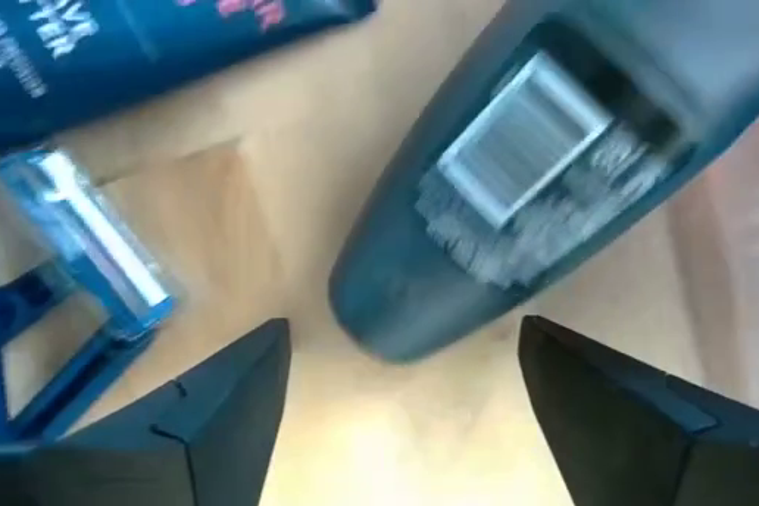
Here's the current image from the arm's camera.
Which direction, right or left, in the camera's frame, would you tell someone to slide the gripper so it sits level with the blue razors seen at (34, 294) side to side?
left

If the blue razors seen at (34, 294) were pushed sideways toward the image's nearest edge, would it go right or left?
left

